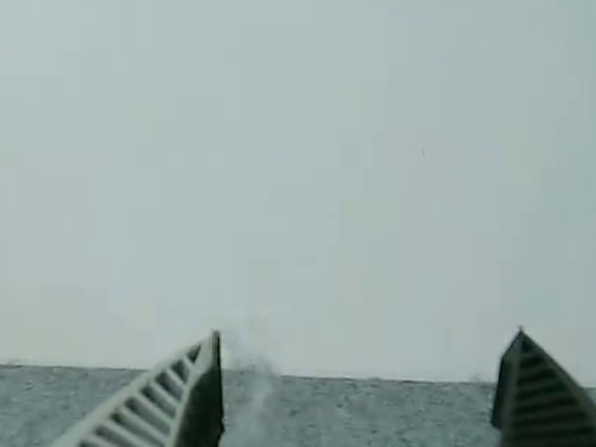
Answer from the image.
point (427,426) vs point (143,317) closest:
point (427,426)
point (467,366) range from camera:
504mm
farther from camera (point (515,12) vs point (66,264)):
point (66,264)
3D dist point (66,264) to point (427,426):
302mm
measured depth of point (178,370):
117mm
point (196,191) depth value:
487mm
